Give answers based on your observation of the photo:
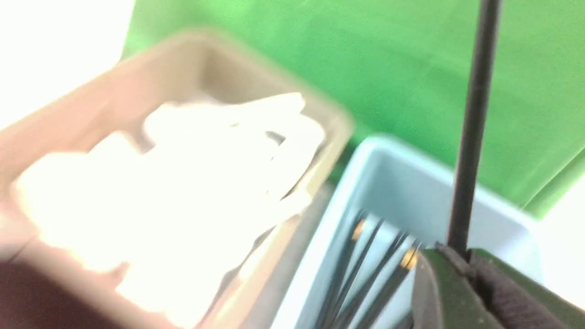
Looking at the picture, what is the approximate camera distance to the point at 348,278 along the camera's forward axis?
0.45 meters

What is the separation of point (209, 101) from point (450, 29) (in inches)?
11.54

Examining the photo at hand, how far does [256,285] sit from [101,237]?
13.5 cm

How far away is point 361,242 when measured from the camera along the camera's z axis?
495mm

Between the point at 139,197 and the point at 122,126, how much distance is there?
4.51 inches

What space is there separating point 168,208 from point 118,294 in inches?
4.18

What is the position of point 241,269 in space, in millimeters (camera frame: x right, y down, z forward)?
(-49, 80, 341)

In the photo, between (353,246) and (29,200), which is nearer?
(29,200)

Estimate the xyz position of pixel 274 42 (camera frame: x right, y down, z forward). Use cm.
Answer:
(-3.1, -15.4, 49.4)

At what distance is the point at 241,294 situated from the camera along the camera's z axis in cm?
30.1

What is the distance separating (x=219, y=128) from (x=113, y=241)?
18.2cm

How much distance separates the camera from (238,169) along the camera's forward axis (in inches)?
16.83

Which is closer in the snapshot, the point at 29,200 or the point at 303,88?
the point at 29,200

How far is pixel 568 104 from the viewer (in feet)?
1.33

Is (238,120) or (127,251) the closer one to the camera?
(127,251)

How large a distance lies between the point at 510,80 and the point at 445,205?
14.8cm

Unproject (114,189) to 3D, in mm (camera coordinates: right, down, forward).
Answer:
(-168, 16, 375)

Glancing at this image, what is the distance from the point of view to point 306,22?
46.6 centimetres

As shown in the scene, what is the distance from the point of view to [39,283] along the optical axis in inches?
13.00

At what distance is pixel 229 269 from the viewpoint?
345 mm

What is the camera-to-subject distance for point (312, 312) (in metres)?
0.41
